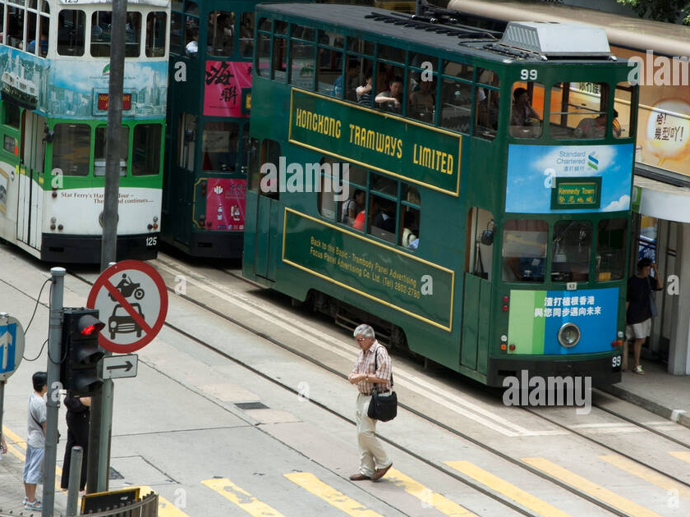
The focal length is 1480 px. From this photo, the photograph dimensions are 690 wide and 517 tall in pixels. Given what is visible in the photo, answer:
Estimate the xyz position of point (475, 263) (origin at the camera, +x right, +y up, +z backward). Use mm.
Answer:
(1466, -59, -16742)

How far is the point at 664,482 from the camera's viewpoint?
14483 mm

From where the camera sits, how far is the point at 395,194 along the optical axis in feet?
59.3

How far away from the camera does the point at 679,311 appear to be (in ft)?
60.1

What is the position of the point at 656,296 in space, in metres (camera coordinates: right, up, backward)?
(4.00, -0.49, -19.17)

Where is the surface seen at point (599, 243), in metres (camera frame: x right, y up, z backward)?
(2.85, 0.17, -16.68)

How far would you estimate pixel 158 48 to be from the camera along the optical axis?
21.0 meters

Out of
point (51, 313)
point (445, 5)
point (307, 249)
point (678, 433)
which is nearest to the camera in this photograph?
point (51, 313)

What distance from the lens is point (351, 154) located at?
61.3ft

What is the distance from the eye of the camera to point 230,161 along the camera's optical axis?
865 inches

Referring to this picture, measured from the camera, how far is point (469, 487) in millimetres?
14000

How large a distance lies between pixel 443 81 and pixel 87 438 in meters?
6.45

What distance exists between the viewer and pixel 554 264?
16.5 metres

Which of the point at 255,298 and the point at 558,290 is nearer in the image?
the point at 558,290

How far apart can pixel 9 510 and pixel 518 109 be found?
7075 mm

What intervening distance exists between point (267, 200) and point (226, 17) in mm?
2980

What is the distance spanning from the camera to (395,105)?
58.9 ft

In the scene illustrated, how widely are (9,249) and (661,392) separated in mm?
10233

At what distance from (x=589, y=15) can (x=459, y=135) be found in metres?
6.92

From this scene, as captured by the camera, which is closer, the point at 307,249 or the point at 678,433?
the point at 678,433

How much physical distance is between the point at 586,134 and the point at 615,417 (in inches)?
125

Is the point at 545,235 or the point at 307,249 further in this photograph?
the point at 307,249

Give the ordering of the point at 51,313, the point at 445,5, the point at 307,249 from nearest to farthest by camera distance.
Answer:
the point at 51,313 → the point at 307,249 → the point at 445,5
